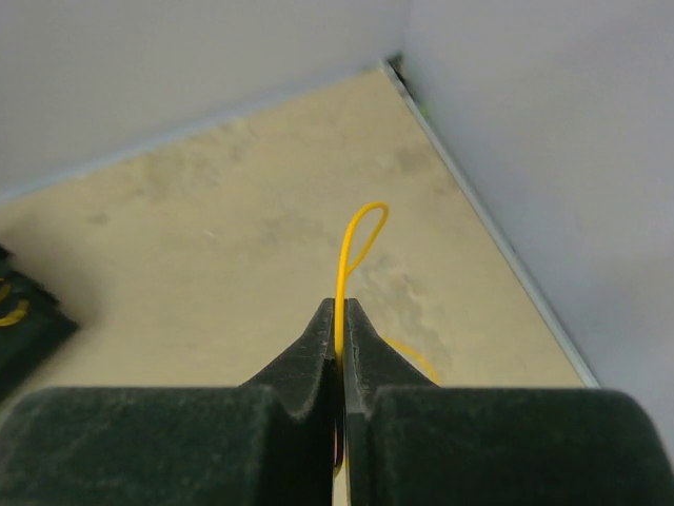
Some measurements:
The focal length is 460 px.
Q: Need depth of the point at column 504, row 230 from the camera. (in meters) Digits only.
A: 0.545
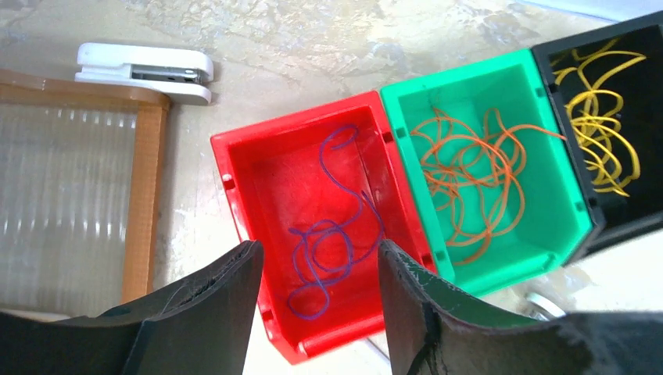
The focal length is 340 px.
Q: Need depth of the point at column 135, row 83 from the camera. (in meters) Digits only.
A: 0.268
